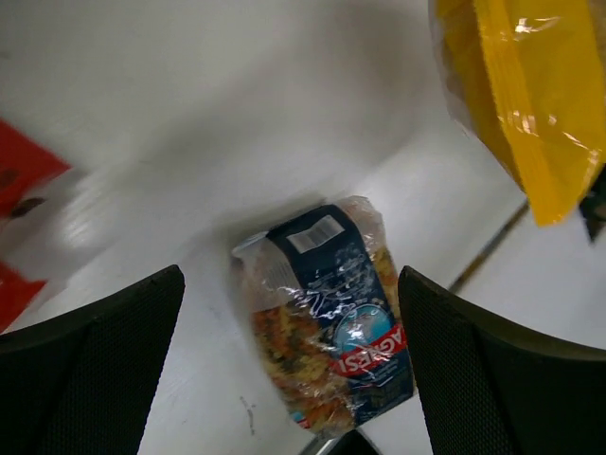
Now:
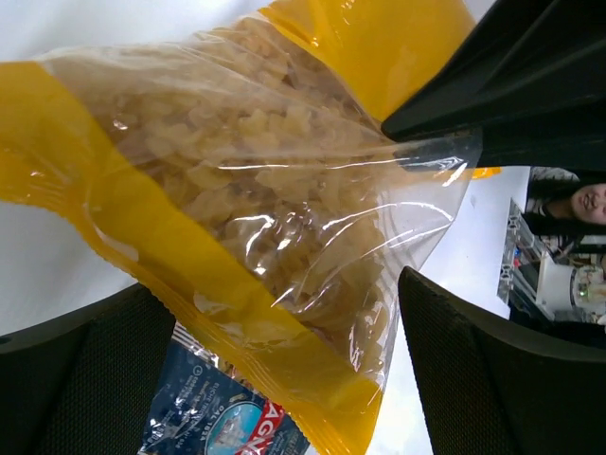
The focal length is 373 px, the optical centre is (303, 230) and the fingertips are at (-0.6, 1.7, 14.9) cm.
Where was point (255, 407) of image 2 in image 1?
[387, 320]
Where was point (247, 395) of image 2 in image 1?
[385, 306]
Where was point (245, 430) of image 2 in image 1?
[373, 333]
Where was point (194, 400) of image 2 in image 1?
[350, 278]
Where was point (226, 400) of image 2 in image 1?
[370, 297]
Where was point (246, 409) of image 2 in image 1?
[381, 316]
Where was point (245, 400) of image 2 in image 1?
[383, 308]
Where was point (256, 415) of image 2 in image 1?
[385, 327]
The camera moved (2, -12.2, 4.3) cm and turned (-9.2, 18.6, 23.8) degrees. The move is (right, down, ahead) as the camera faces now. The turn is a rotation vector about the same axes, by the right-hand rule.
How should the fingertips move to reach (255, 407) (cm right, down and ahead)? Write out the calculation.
In image 1: (387, 320)
Lens distortion: small
Corrected for the turn = (387, 320) rotated by (9.2, -18.6, -23.8) degrees = (283, 243)
Disparity in y = 243 - 407 = -164 px
Pixels from centre = 243 - 230 = 13 px
Depth = (focal length × move down - pixels from centre × move ahead) / disparity = (373 × (-12.2) - 13 × 4.3) / (-164) = (-4550.6 - 55.9) / (-164) = -4606.5 / (-164) = 28.1 cm
Right of the camera = (x - centre x) × depth / focal length = (255 - 303) × 28.1 / 373 = -3.6 cm
Down from the camera = (y - centre y) × depth / focal length = (407 - 230) × 28.1 / 373 = 13.3 cm
From the fingertips = (right, down, depth) - fingertips = (-3.6, 13.3, 28.1) - (-0.6, 1.7, 14.9) = (-3.0, 11.6, 13.2) cm
Would the fingertips close on that exact spot? no
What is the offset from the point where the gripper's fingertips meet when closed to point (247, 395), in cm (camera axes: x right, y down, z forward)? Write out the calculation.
In image 1: (385, 306)
Lens distortion: small
Corrected for the turn = (385, 306) rotated by (9.2, -18.6, -23.8) degrees = (276, 232)
Disparity in y = 232 - 395 = -163 px
Pixels from centre = 232 - 230 = 2 px
Depth = (focal length × move down - pixels from centre × move ahead) / disparity = (373 × (-12.2) - 2 × 4.3) / (-163) = (-4550.6 - 8.6) / (-163) = -4559.2 / (-163) = 28.0 cm
Right of the camera = (x - centre x) × depth / focal length = (247 - 303) × 28.0 / 373 = -4.2 cm
Down from the camera = (y - centre y) × depth / focal length = (395 - 230) × 28.0 / 373 = 12.4 cm
From the fingertips = (right, down, depth) - fingertips = (-4.2, 12.4, 28.0) - (-0.6, 1.7, 14.9) = (-3.6, 10.7, 13.1) cm
Would the fingertips close on that exact spot? no
